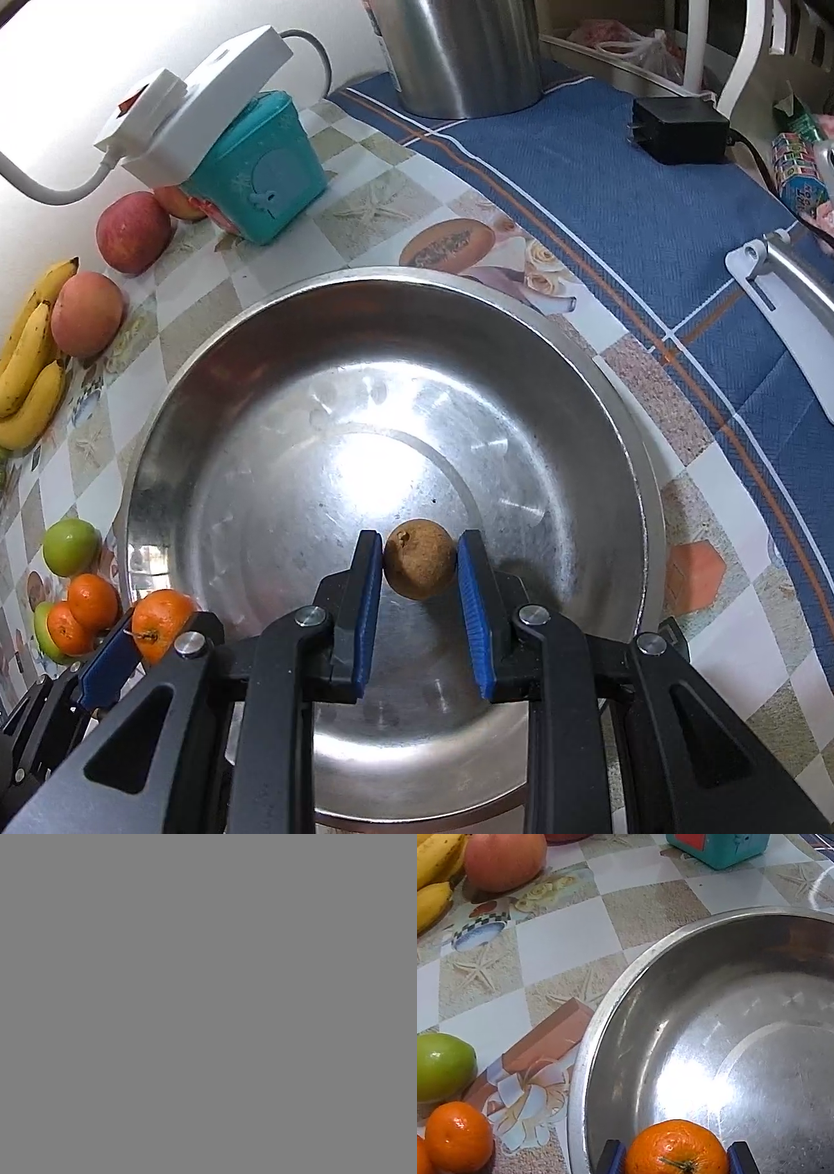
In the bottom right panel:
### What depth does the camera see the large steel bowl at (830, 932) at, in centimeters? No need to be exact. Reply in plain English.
The z-distance from the camera to the large steel bowl at (830, 932) is 17 centimeters.

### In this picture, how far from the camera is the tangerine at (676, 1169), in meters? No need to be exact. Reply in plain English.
In camera coordinates, the tangerine at (676, 1169) has a depth of 0.09 meters.

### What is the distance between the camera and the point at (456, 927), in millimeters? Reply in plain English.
The point at (456, 927) sits 256 millimeters from the camera.

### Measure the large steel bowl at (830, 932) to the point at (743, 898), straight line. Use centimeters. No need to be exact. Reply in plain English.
distance from the large steel bowl at (830, 932) to the point at (743, 898) is roughly 8 centimeters

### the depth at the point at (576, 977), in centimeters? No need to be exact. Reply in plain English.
From where the picture was taken, the point at (576, 977) is about 21 centimeters away.

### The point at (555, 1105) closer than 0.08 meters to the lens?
No.

